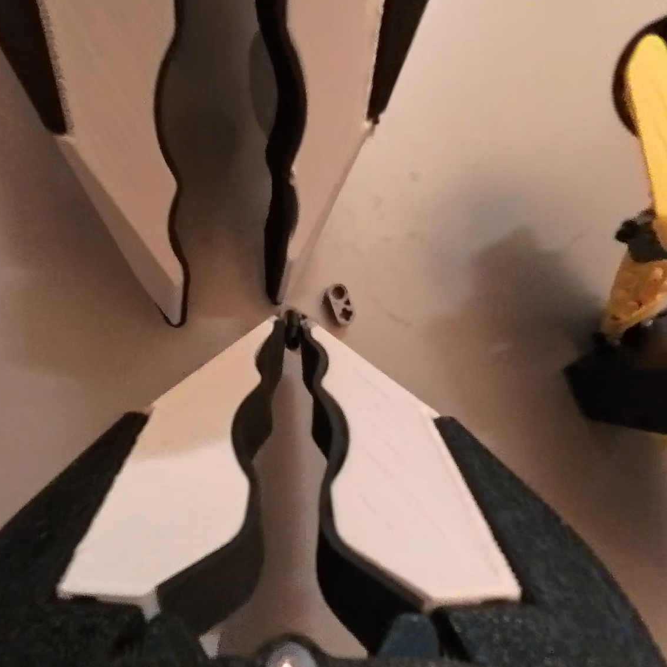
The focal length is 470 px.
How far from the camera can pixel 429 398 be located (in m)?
0.187

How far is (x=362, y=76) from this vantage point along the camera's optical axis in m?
0.122

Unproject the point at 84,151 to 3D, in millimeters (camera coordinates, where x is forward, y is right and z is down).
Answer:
(104, -56, -40)

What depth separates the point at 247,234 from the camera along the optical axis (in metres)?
0.173

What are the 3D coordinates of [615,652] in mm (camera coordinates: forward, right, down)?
(57, 34, 39)

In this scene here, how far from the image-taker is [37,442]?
0.157 meters

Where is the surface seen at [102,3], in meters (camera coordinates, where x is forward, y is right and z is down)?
(0.091, -0.044, -0.062)

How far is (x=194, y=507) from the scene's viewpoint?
72 millimetres

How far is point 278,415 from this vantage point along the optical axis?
175mm

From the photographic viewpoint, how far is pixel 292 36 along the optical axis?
0.110 metres

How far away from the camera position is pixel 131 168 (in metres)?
0.111

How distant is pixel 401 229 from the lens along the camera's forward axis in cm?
18.5
